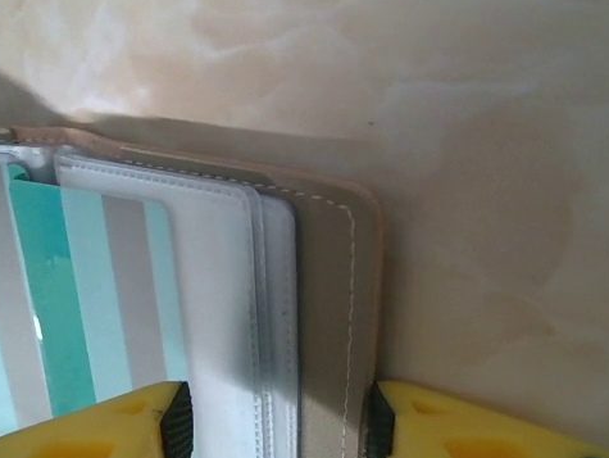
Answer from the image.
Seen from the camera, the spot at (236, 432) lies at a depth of 105 millimetres.
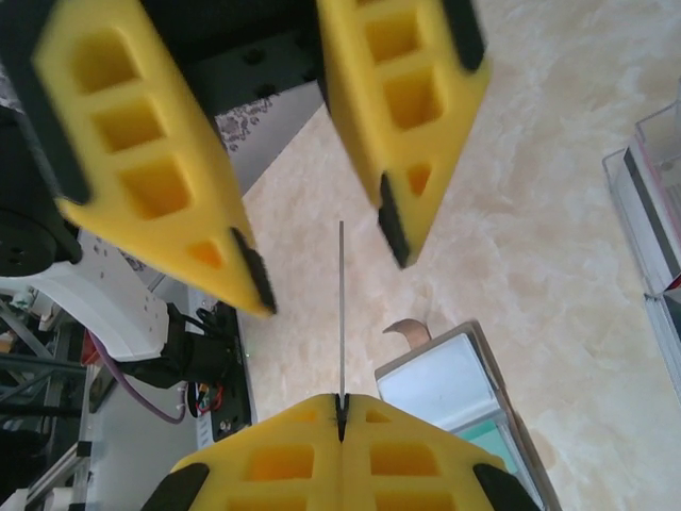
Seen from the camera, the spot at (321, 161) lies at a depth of 574 millimetres.
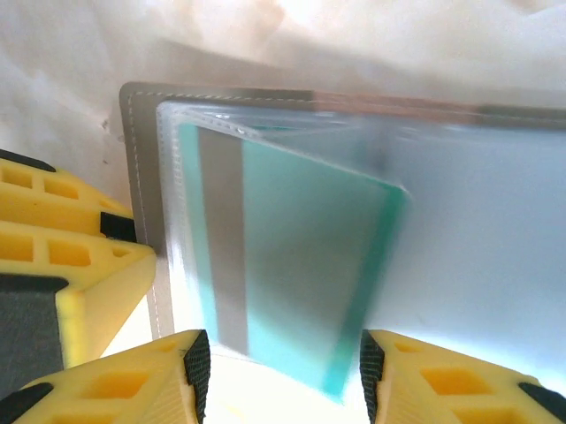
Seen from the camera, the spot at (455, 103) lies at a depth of 96 millimetres.
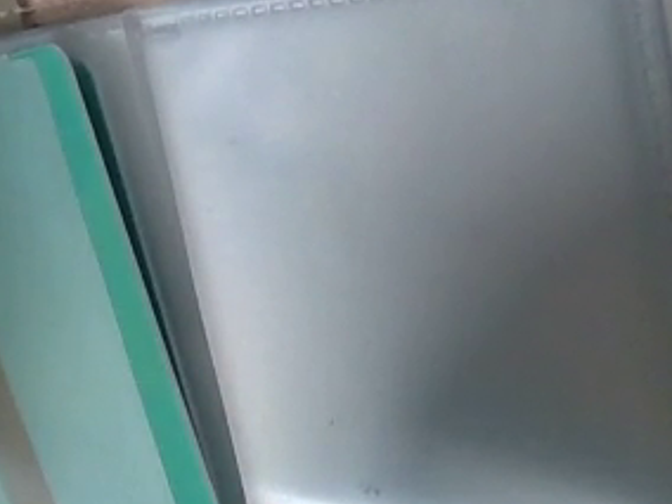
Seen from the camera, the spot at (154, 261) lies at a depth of 122 millimetres.
